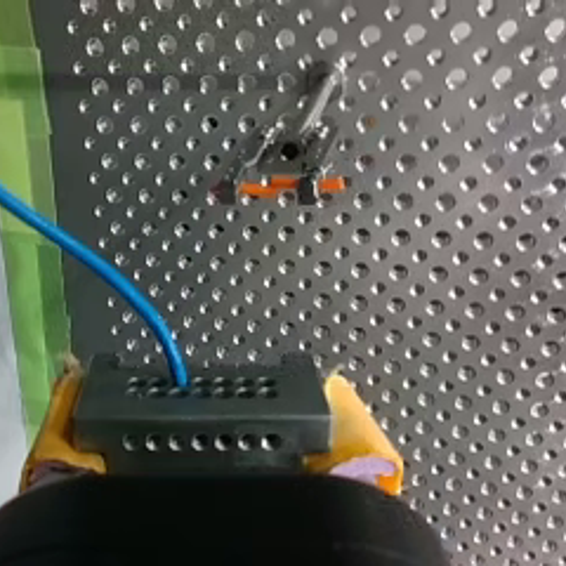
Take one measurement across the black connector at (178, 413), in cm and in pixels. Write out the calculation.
Physical size ≈ 4.0 cm
Endpoints: (74, 413), (328, 413)
Size in pixels = 328 - 74 = 254 px
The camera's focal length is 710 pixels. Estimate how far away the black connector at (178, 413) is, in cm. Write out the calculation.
Depth = focal length · physical size / size in pixels = 710 · 4.0 / 254 = 11.2 cm
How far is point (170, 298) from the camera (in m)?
0.432
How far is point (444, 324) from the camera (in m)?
0.392
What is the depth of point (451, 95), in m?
0.338
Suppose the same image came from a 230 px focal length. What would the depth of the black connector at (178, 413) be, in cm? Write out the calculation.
Depth = focal length · physical size / size in pixels = 230 · 4.0 / 254 = 3.6 cm
